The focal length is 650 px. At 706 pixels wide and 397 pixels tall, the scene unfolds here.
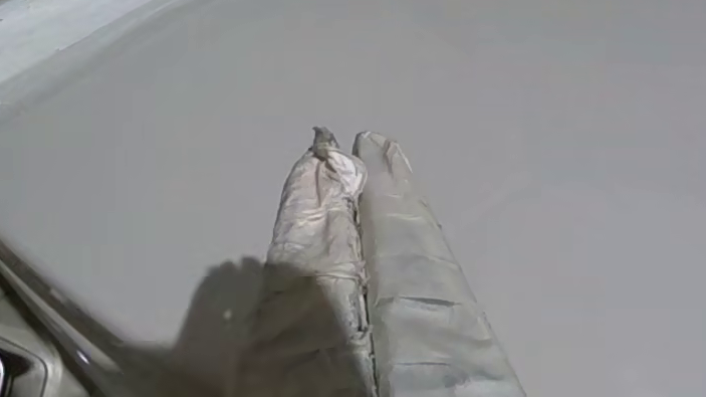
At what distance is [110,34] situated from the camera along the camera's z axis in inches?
18.86

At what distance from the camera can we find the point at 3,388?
0.51 m

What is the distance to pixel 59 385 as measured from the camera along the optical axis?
2.623ft

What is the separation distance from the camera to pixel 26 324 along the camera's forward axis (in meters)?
0.79

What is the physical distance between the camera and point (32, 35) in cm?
46.9
